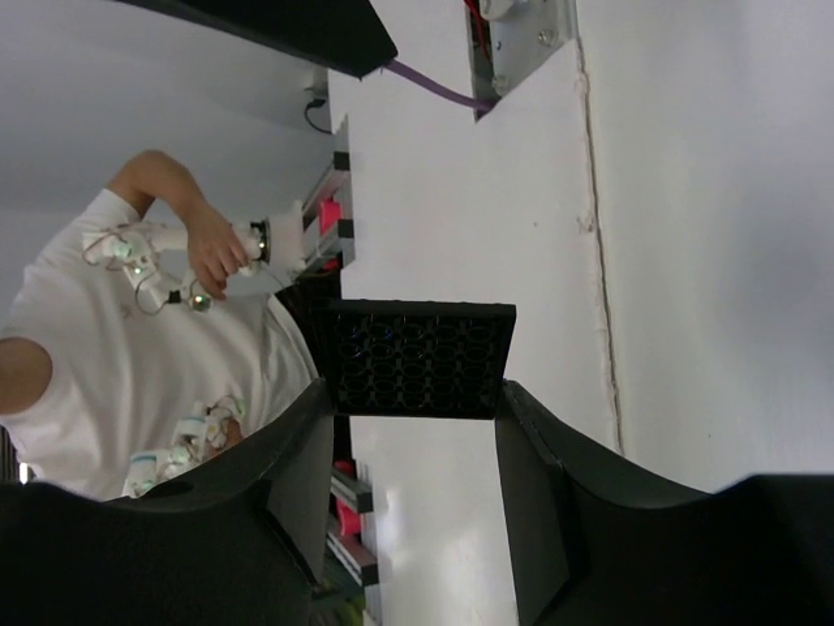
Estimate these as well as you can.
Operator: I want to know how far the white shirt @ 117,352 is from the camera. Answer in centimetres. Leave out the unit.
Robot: 89
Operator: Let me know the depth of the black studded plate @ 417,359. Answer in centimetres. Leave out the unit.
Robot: 13
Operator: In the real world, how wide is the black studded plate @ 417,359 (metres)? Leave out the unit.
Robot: 0.05
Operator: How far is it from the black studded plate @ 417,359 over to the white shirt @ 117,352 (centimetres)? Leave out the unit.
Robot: 93
